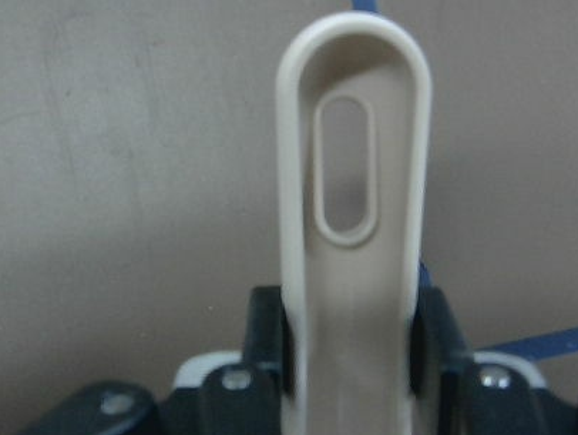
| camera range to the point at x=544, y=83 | 27.5 centimetres |
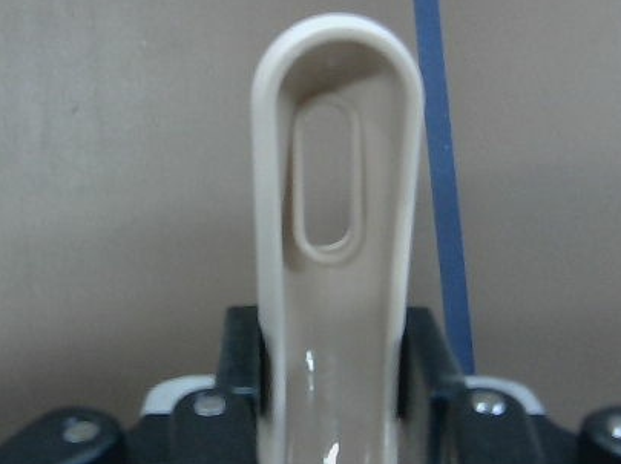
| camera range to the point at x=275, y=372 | 14.3 centimetres |
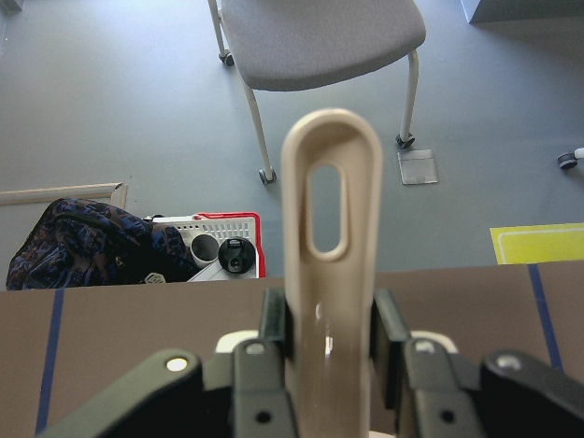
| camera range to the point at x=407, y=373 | 9.8 centimetres |
